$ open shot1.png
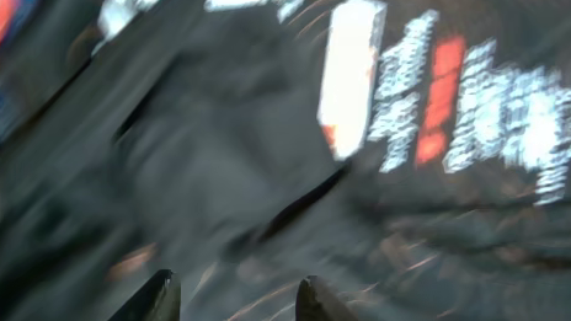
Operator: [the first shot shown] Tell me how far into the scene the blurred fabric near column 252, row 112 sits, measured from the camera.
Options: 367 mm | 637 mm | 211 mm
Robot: 211 mm
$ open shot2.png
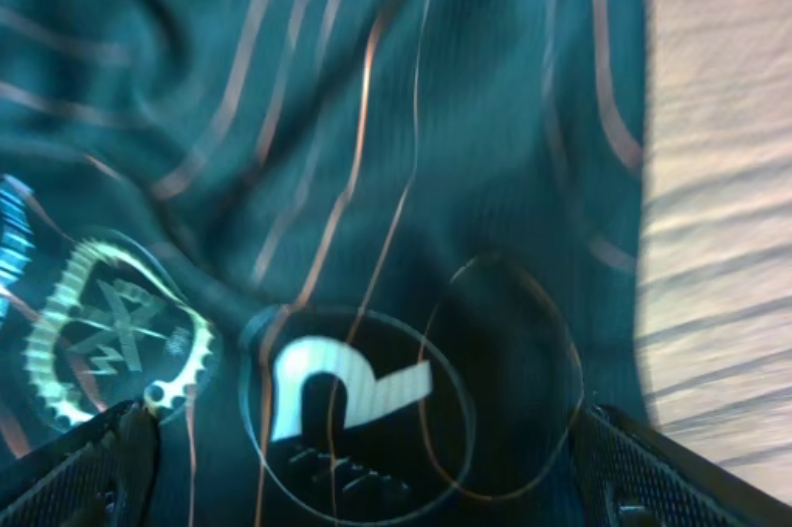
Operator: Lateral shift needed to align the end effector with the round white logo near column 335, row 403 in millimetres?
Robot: Left: 6 mm.
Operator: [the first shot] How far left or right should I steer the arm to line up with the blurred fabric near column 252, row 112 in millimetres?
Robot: Right: 6 mm.
